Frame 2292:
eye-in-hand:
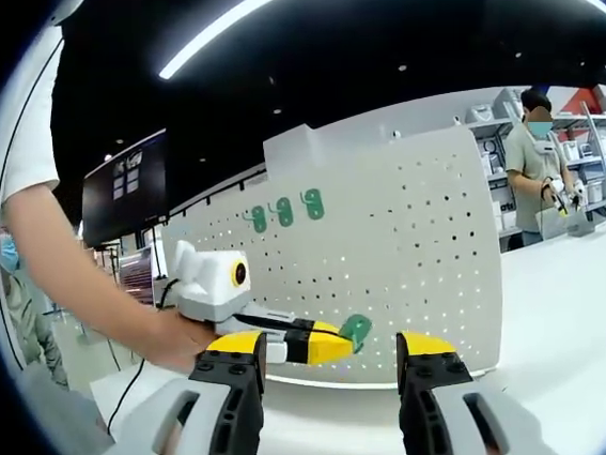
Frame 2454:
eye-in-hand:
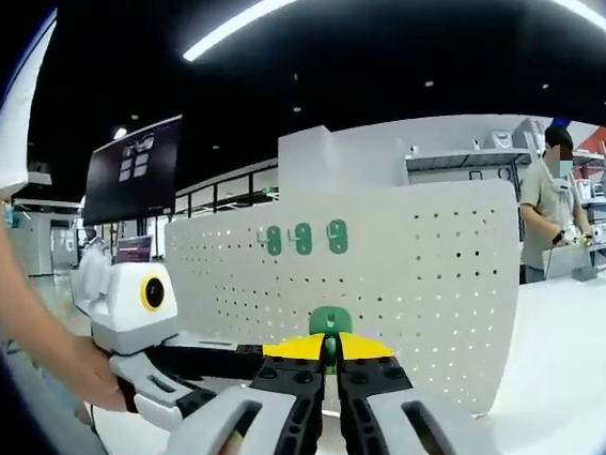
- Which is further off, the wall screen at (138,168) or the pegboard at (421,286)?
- the wall screen
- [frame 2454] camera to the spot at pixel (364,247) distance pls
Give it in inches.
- 11.1 inches
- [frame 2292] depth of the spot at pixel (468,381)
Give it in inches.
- 1.9 inches
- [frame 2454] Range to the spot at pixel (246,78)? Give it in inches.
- 82.9 inches
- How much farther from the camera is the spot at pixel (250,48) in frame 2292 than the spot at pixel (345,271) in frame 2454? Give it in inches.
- 55.1 inches
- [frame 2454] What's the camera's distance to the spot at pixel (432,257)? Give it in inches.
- 9.5 inches
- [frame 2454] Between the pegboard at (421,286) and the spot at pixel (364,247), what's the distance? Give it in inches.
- 3.5 inches
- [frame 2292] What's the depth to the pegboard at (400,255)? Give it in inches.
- 10.9 inches
